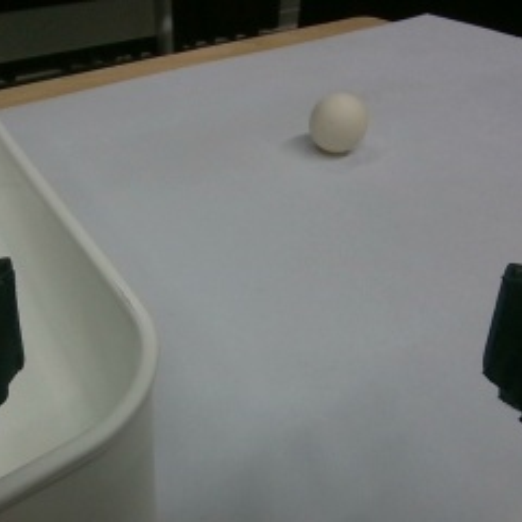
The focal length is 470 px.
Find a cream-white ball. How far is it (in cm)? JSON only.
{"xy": [338, 125], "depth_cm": 31.6}
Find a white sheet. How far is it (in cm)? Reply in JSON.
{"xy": [312, 264], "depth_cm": 24.8}
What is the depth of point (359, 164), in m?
0.33
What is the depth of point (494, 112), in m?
0.40
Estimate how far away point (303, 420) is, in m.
0.18
